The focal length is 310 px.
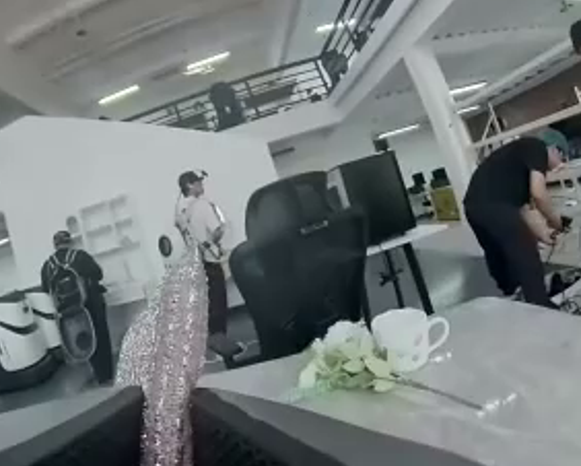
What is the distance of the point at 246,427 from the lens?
0.077m

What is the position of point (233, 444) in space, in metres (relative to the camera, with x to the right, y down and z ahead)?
(-0.012, 0.058, 0.077)

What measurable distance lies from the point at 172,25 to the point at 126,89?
1364 millimetres

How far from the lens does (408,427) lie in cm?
43.2

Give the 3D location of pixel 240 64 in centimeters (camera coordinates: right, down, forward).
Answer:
(-74.4, -302.4, 527.5)

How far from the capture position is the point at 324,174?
1.061 meters

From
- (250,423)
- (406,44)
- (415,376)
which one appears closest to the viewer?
(250,423)

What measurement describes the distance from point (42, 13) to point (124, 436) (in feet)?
19.195

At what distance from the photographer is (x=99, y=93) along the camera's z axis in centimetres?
454.6

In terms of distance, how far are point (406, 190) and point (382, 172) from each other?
0.191 metres

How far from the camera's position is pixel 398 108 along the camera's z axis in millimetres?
5152

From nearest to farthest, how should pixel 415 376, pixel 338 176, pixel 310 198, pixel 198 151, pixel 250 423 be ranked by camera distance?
pixel 250 423 → pixel 415 376 → pixel 310 198 → pixel 338 176 → pixel 198 151

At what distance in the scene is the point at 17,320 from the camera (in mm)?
2344

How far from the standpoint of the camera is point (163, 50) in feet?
15.270

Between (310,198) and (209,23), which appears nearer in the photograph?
(310,198)

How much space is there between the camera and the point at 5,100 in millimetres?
3324

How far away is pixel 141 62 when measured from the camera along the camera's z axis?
461.4 cm

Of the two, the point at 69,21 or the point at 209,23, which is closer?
the point at 69,21

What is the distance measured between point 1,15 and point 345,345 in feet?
19.819

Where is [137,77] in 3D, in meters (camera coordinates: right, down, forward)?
(-2.524, -2.832, 4.728)

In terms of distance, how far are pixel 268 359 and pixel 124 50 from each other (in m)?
5.542

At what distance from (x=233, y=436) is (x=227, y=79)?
5.959 metres
